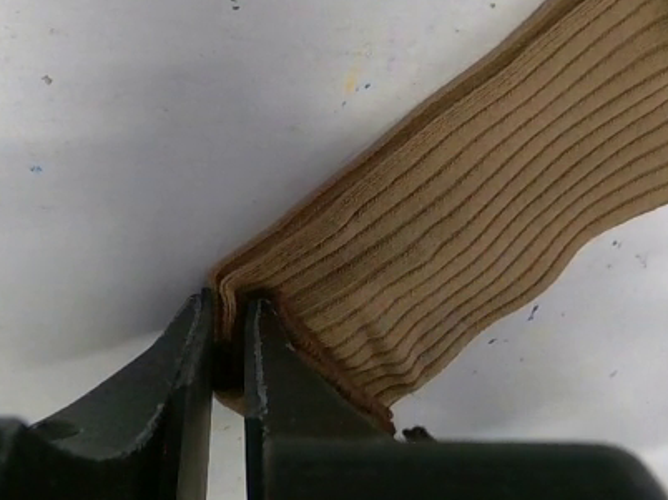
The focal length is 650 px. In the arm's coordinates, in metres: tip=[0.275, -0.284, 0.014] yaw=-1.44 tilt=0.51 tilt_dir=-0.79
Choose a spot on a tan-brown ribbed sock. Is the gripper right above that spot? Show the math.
Tan-brown ribbed sock: pixel (617, 107)
Where the gripper would land: (222, 296)
Error right in the image ≈ 0.101 m
Error up in the image ≈ 0.036 m
Image right, in the arm's axes = (cos(yaw), sin(yaw)) = (cos(-1.44), sin(-1.44)) = (0.130, -0.991)
Image up, in the arm's axes = (-sin(yaw), cos(yaw)) = (0.991, 0.130)
Move = error right · image right + error up · image up = 0.101 · (0.130, -0.991) + 0.036 · (0.991, 0.130) = (0.049, -0.095) m
Goal = tip + move = (0.275, -0.284) + (0.049, -0.095) = (0.324, -0.379) m
Length of the move = √(0.049² + (-0.095)²) = 0.107 m
Lined up (within 0.02 m)? 0.107 ≥ 0.02, so no
